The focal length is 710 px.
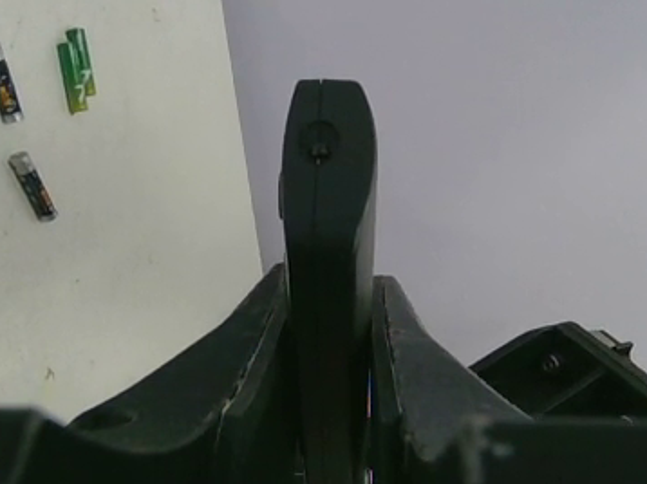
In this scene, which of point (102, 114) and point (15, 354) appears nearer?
point (15, 354)

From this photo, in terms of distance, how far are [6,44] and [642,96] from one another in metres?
0.628

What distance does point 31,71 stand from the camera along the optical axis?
16.29 inches

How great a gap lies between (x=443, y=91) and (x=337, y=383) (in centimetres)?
69.2

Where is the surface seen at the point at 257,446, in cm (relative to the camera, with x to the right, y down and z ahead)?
(-0.8, 2.4, 8.5)

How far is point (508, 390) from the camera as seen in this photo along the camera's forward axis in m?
0.222

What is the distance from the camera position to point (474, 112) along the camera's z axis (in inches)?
30.28

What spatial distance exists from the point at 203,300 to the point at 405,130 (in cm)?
29.9

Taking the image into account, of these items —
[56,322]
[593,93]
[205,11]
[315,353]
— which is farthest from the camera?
[593,93]

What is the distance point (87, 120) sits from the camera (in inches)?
18.55

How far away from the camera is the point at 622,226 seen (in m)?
0.783

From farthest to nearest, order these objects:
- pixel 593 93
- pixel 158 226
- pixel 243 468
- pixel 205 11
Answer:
pixel 593 93 > pixel 205 11 > pixel 158 226 > pixel 243 468

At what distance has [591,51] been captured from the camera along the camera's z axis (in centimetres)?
73.6

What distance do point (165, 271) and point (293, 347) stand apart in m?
0.472

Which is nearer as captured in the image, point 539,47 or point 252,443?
point 252,443

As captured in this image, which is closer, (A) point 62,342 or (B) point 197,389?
(B) point 197,389

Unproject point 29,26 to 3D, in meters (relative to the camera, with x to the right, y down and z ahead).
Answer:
(-0.171, -0.126, 0.414)

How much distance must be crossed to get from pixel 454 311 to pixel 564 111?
26.1 centimetres

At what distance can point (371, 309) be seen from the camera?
0.385ft

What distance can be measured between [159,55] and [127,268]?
189 millimetres

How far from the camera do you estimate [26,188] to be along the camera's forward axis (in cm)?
39.7

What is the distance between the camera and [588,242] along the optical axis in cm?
79.2

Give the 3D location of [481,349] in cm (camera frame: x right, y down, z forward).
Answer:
(18.8, 12.7, 84.3)
